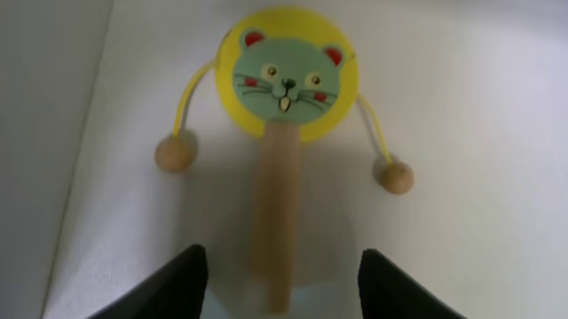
To get the tool pointing straight at the yellow rattle drum located at column 286, row 75, which way do I go and by how much?
right 0 mm, up 50 mm

The yellow rattle drum located at column 286, row 75 — how far ahead of the fingertips along the approach axis?
around 43 mm

